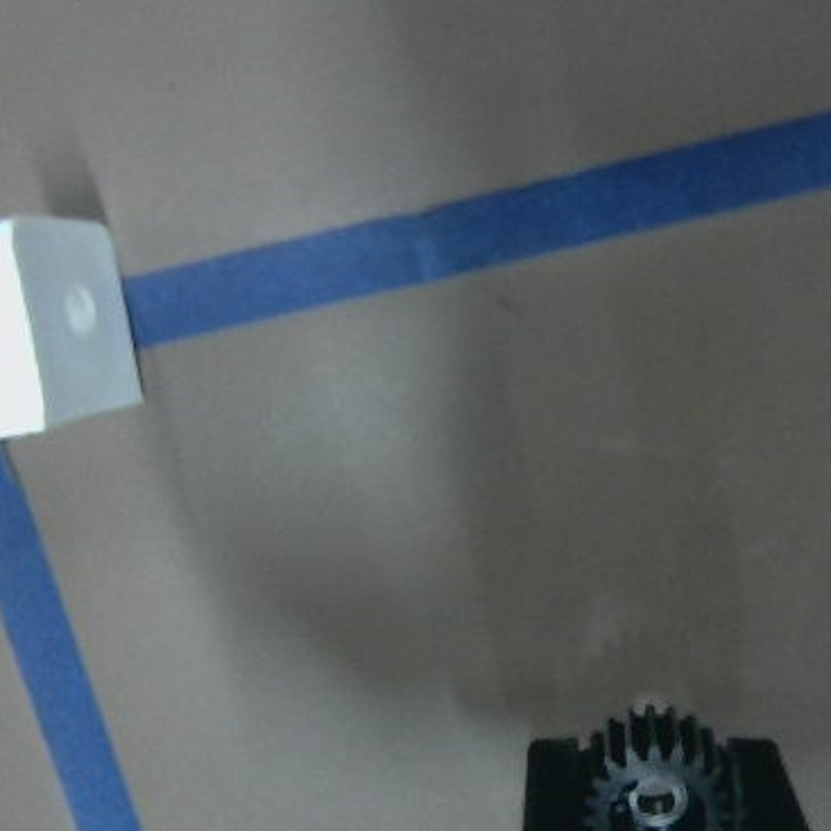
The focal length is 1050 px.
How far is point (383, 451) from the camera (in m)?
0.15
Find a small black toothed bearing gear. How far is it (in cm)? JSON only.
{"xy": [657, 811], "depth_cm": 14.7}
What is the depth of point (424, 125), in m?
0.14
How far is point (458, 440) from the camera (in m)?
0.15
